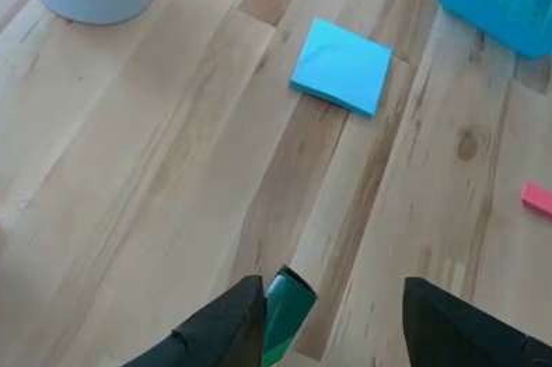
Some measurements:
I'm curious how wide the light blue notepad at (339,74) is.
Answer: Best guess: 7.7cm.
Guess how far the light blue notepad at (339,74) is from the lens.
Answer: The light blue notepad at (339,74) sits about 39.3cm away.
